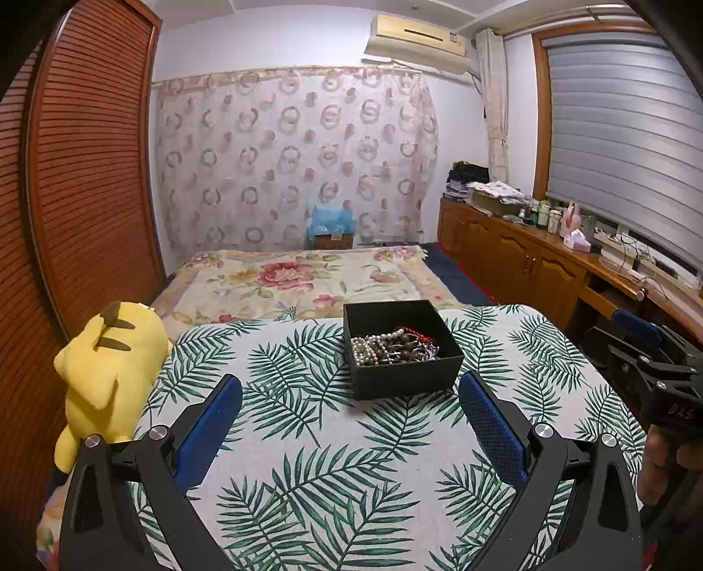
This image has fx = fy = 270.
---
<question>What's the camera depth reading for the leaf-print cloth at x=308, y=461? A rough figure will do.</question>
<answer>227 mm</answer>
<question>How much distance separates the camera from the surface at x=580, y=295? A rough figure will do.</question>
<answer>981 mm</answer>
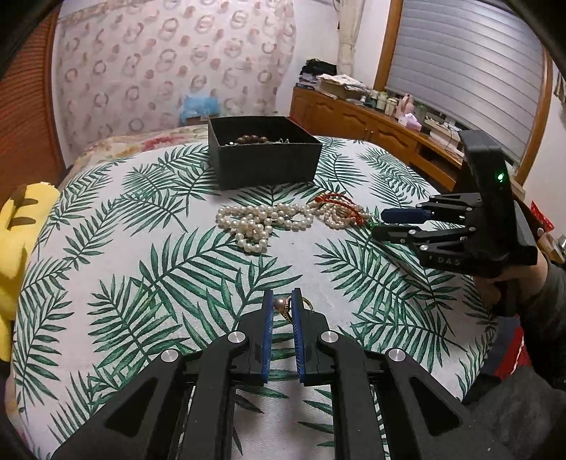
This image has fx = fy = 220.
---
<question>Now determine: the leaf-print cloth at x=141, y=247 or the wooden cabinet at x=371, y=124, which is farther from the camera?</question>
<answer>The wooden cabinet</answer>
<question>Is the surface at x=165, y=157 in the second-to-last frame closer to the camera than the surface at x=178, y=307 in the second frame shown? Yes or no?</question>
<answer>No</answer>
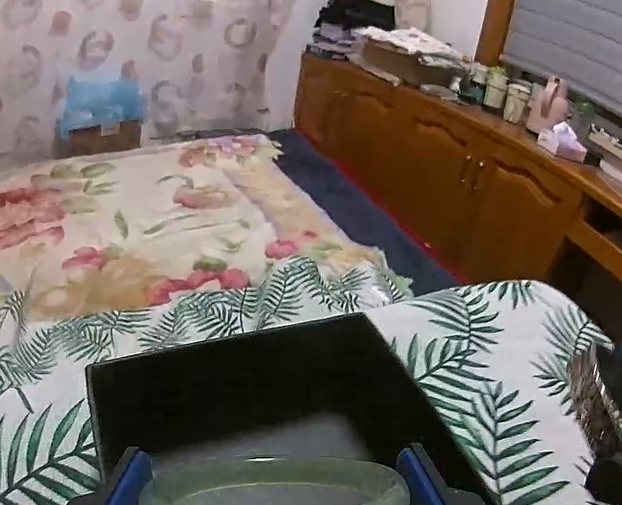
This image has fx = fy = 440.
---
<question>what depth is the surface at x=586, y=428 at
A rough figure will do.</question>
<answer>100 mm</answer>
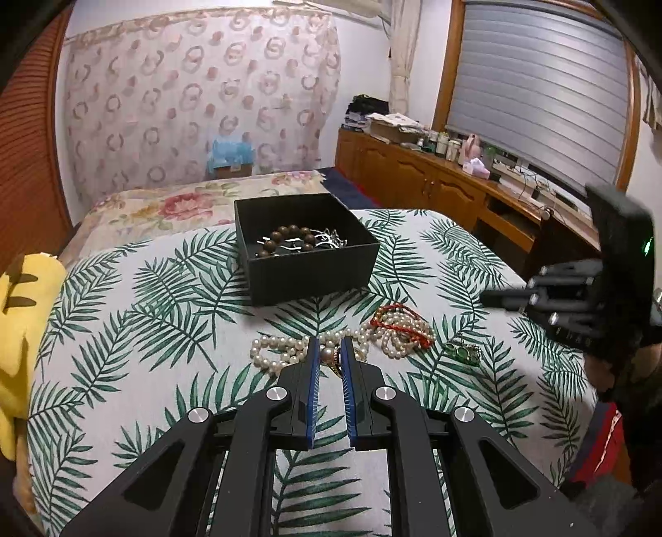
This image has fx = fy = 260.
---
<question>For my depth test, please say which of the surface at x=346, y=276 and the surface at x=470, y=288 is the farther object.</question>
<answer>The surface at x=470, y=288</answer>
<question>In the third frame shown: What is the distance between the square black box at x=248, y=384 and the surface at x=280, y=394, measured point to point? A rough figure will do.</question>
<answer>19 mm</answer>
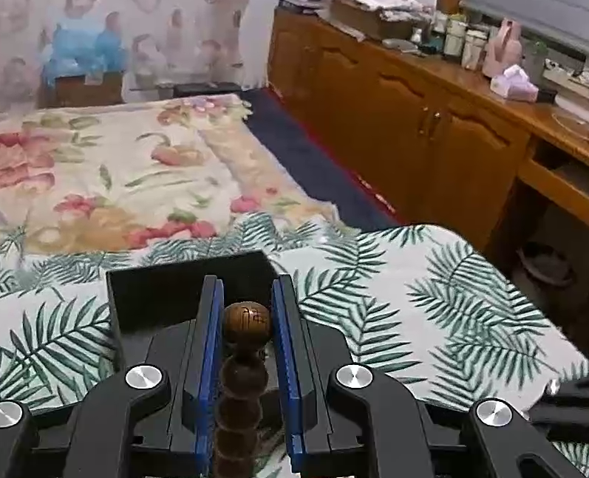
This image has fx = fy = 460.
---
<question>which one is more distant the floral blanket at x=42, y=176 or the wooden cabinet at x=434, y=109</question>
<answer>The wooden cabinet</answer>
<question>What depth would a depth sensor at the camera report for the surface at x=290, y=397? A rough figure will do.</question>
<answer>81 mm</answer>
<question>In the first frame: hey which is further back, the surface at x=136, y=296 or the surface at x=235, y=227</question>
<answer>The surface at x=235, y=227</answer>
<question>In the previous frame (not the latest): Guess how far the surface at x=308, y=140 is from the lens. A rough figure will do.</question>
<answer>1963 mm</answer>
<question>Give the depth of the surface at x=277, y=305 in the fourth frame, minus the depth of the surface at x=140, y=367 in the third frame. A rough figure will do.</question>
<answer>84 mm</answer>
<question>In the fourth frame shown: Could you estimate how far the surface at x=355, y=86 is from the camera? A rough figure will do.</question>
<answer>1794 mm</answer>
